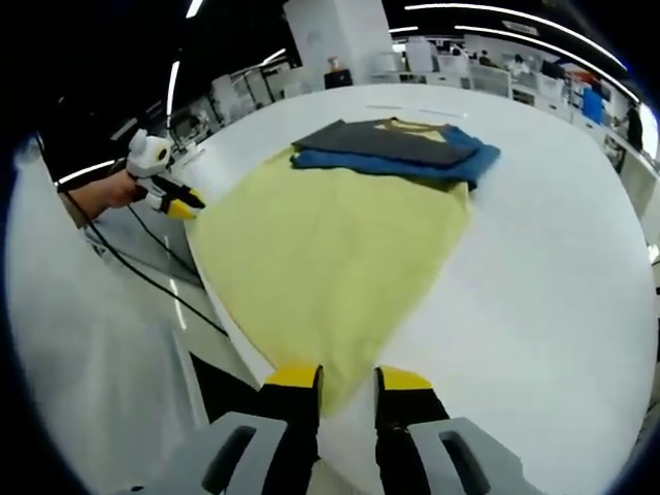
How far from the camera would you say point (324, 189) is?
0.245 metres

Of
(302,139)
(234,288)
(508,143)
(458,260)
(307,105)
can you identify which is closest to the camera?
(458,260)

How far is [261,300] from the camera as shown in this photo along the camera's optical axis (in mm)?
164

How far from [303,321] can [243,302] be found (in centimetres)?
6.0

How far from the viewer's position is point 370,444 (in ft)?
0.276

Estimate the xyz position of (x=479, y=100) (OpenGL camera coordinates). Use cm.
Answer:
(46.7, 54.4, -46.6)

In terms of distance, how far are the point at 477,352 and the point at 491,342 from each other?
0.011 metres

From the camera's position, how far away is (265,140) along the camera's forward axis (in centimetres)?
50.6

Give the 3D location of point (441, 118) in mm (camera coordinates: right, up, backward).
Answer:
(220, 311, -356)

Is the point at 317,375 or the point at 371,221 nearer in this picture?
the point at 317,375

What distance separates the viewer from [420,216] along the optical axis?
178 millimetres

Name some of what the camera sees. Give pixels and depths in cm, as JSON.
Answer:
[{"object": "template", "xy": [320, 258], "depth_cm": 17.6}, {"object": "garment", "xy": [396, 151], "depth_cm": 26.0}]

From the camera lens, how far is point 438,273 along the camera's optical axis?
0.140 m

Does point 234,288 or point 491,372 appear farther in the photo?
point 234,288

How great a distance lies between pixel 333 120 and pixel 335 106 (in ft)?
0.731

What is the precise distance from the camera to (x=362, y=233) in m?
0.182

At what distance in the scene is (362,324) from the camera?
0.132 meters

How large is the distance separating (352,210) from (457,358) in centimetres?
15.6
